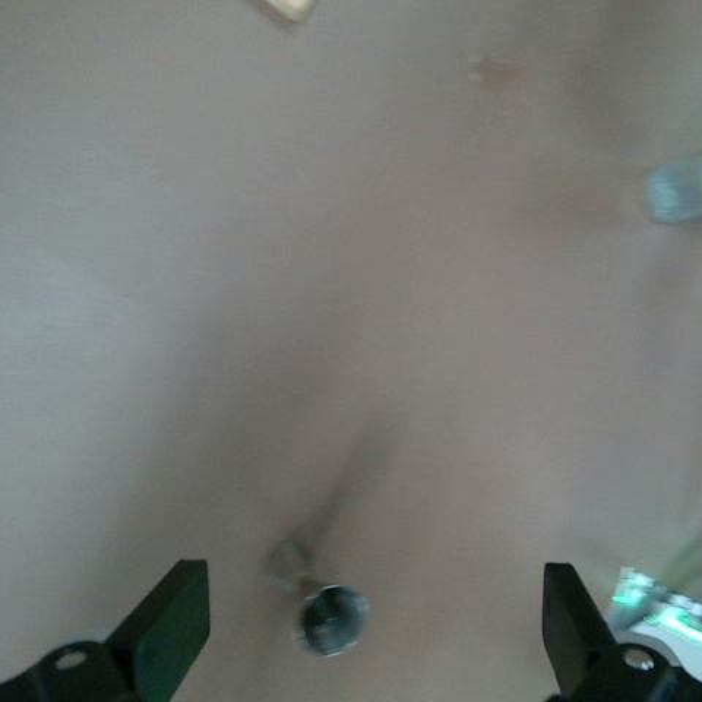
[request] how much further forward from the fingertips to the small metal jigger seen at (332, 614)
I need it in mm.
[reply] Approx. 203 millimeters.
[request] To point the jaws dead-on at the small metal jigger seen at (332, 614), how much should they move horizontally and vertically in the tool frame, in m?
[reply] 0.045 meters to the left; 0.128 meters down.
